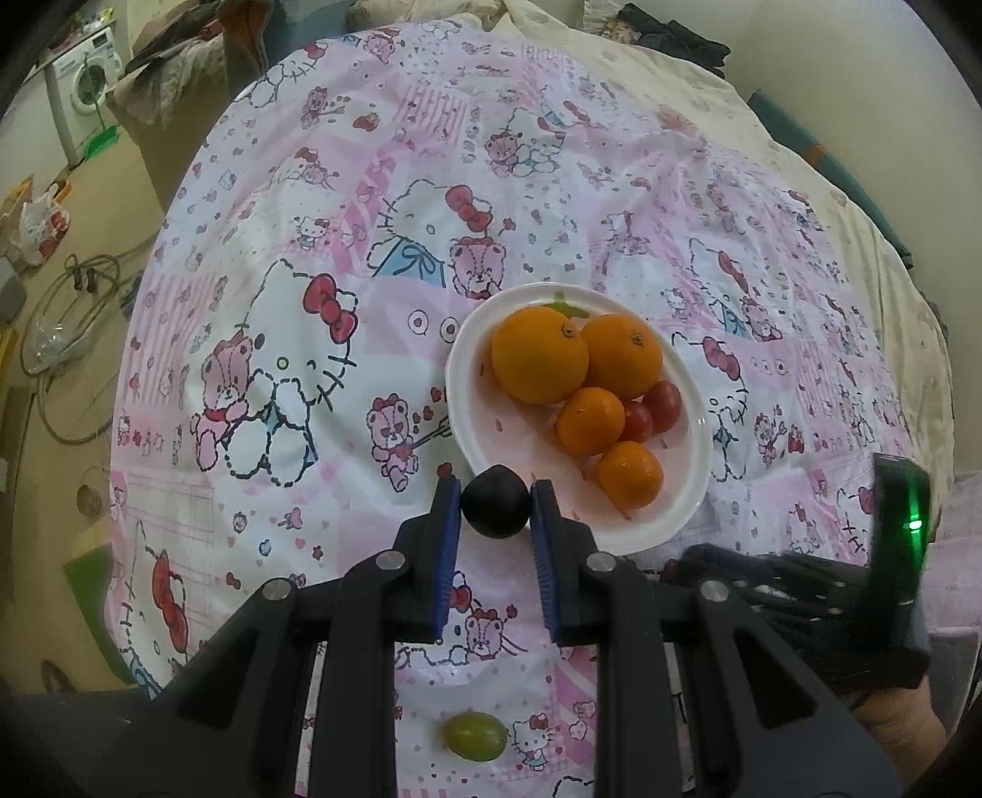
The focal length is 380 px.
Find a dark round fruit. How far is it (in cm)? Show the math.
Pixel: (494, 511)
Edges: (473, 479), (522, 529)
Span in the image = √((522 - 473)² + (529 - 479)²) = 70 px
Physical span ≈ 2.2 cm
Depth = focal length × physical span / span in the image = 380 × 2.2 / 70 = 11.9 cm
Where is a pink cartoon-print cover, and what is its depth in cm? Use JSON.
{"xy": [295, 344], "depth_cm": 19.9}
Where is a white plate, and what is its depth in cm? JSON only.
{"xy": [456, 406], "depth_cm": 20.5}
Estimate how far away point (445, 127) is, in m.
0.35
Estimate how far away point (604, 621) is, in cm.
6.4
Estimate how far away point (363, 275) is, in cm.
23.6
